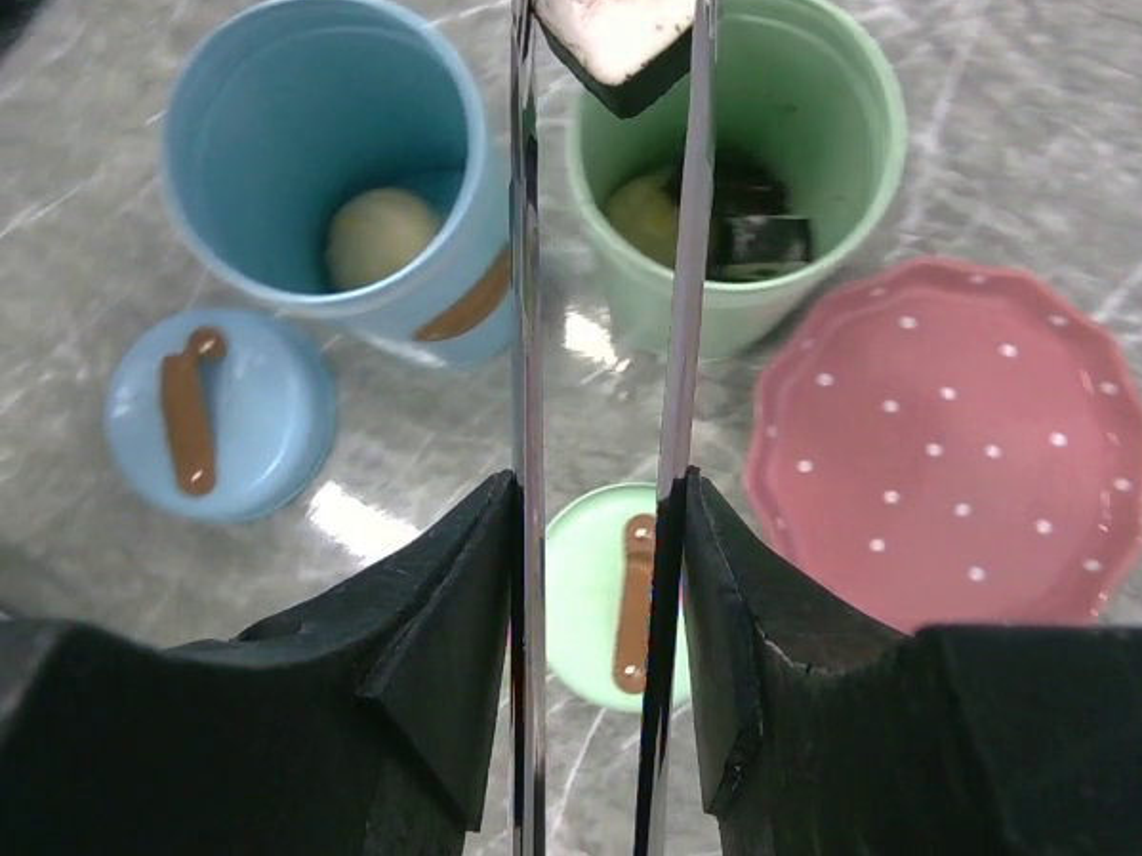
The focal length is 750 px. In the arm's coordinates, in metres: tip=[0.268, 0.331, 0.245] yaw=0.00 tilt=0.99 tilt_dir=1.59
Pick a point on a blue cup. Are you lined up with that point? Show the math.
Blue cup: pixel (319, 98)
Spot straight below the gripper: (634, 486)
Offset right in the picture ≈ -0.119 m
Offset up in the picture ≈ 0.150 m
Picture right, in the arm's axes = (cos(yaw), sin(yaw)) = (cos(0.00), sin(0.00)) = (1.000, 0.000)
Picture up, in the arm's axes = (-sin(yaw), cos(yaw)) = (0.000, 1.000)
Move = offset right × picture right + offset up × picture up = -0.119 × (1.000, 0.000) + 0.150 × (0.000, 1.000) = (-0.119, 0.150) m
Target = tip + move = (0.268, 0.331) + (-0.119, 0.150) = (0.149, 0.481) m
Length of the move = √((-0.119)² + 0.150²) = 0.191 m
Lined up (within 0.02 m)? 0.191 ≥ 0.02, so no
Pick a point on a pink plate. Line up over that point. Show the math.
Pink plate: pixel (956, 448)
Spot straight below the gripper: (634, 486)
Offset right in the picture ≈ 0.159 m
Offset up in the picture ≈ 0.019 m
Picture right, in the arm's axes = (cos(yaw), sin(yaw)) = (cos(0.00), sin(0.00)) = (1.000, 0.000)
Picture up, in the arm's axes = (-sin(yaw), cos(yaw)) = (0.000, 1.000)
Move = offset right × picture right + offset up × picture up = 0.159 × (1.000, 0.000) + 0.019 × (0.000, 1.000) = (0.159, 0.019) m
Target = tip + move = (0.268, 0.331) + (0.159, 0.019) = (0.427, 0.350) m
Length of the move = √(0.159² + 0.019²) = 0.160 m
Already lined up (within 0.02 m)? 0.160 ≥ 0.02, so no
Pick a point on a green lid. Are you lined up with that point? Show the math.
Green lid: pixel (586, 559)
Spot straight below the gripper: (634, 486)
Offset right in the picture ≈ -0.022 m
Offset up in the picture ≈ -0.034 m
Picture right, in the arm's axes = (cos(yaw), sin(yaw)) = (cos(0.00), sin(0.00)) = (1.000, 0.000)
Picture up, in the arm's axes = (-sin(yaw), cos(yaw)) = (0.000, 1.000)
Move = offset right × picture right + offset up × picture up = -0.022 × (1.000, 0.000) + (-0.034) × (0.000, 1.000) = (-0.022, -0.034) m
Target = tip + move = (0.268, 0.331) + (-0.022, -0.034) = (0.246, 0.297) m
Length of the move = √((-0.022)² + (-0.034)²) = 0.040 m
Lined up (within 0.02 m)? 0.040 ≥ 0.02, so no
